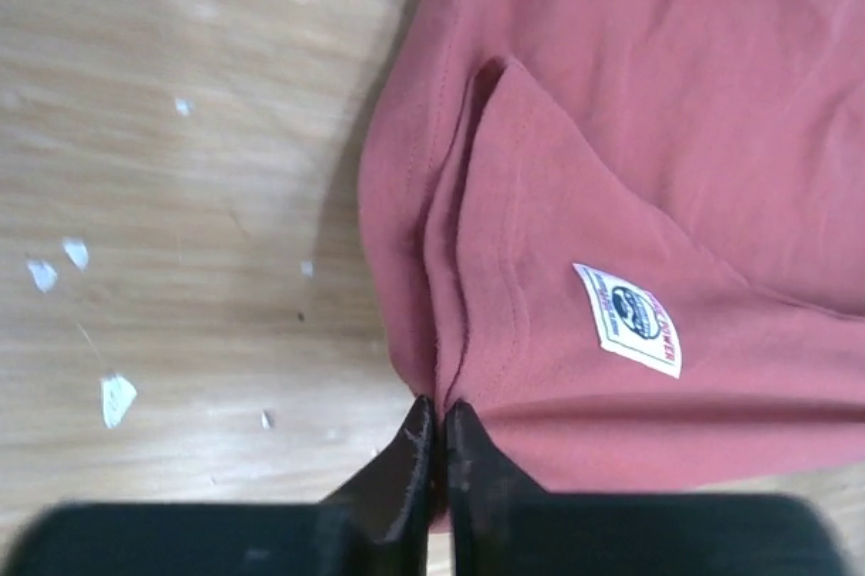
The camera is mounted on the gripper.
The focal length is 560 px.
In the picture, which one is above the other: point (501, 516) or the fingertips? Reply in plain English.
In the picture, the fingertips are above point (501, 516).
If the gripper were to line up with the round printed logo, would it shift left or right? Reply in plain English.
From what I can see, right.
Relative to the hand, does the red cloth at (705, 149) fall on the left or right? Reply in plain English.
My answer: right.
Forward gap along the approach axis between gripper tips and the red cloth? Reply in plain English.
Approx. 15.1 cm.
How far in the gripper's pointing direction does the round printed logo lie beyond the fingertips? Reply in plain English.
7.7 cm.
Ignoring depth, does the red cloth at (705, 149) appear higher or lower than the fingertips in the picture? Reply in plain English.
In the picture, the red cloth at (705, 149) appears higher than the fingertips.
